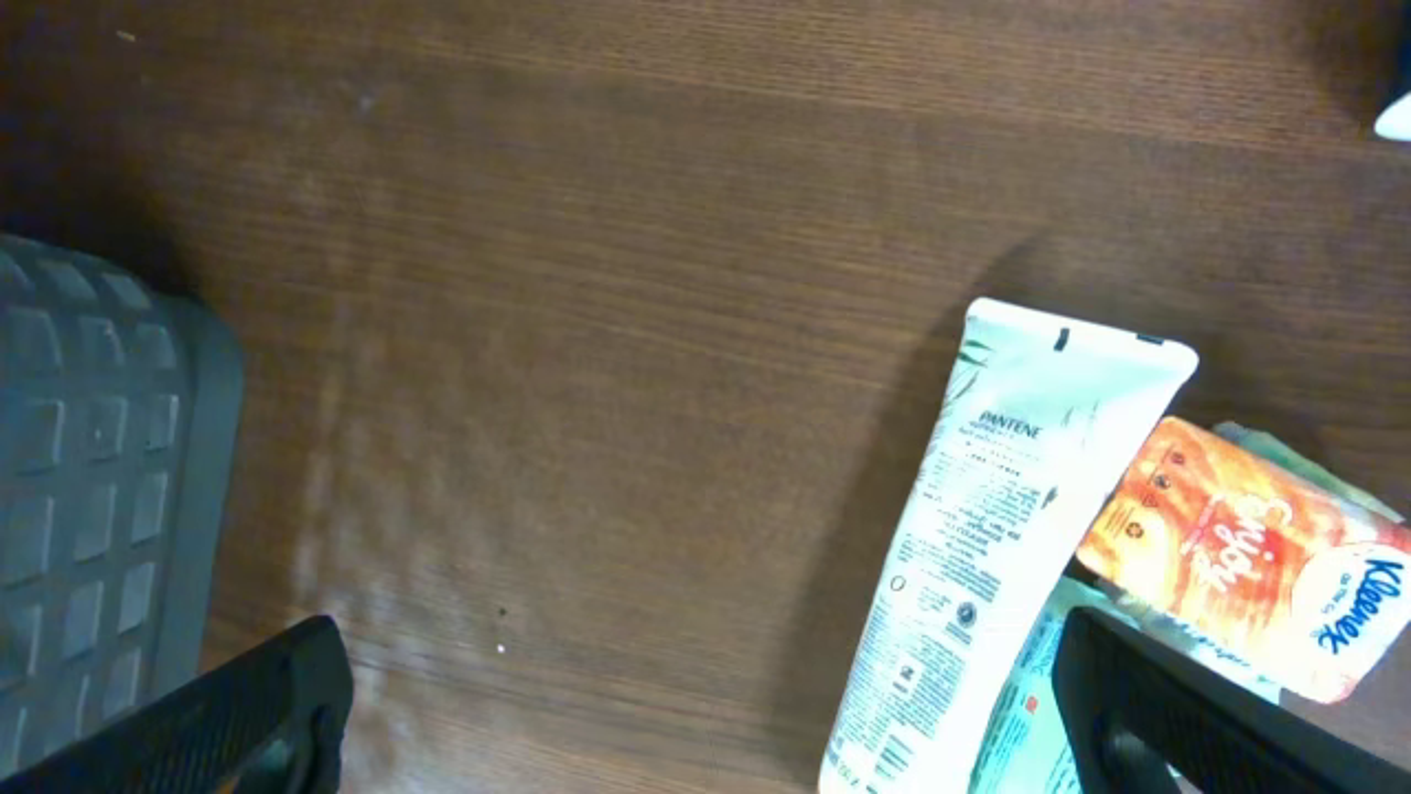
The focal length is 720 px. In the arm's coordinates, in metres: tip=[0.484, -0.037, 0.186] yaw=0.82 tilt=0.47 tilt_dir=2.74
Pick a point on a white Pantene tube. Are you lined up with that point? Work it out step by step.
White Pantene tube: at (1061, 389)
Spot straight below the gripper: (789, 475)
Gap right in the picture ≈ 0.089 m
Gap up in the picture ≈ 0.035 m
Picture right, in the arm's axes = (cos(yaw), sin(yaw)) = (cos(0.82), sin(0.82)) = (0.682, 0.731)
Picture up, in the arm's axes = (-sin(yaw), cos(yaw)) = (-0.731, 0.682)
Move = gap right · picture right + gap up · picture up = 0.089 · (0.682, 0.731) + 0.035 · (-0.731, 0.682) = (0.035, 0.089) m
Target = tip + move = (0.484, -0.037) + (0.035, 0.089) = (0.519, 0.052) m
Length of the move = √(0.035² + 0.089²) = 0.096 m
Lined up (within 0.02 m)? 0.096 ≥ 0.02, so no
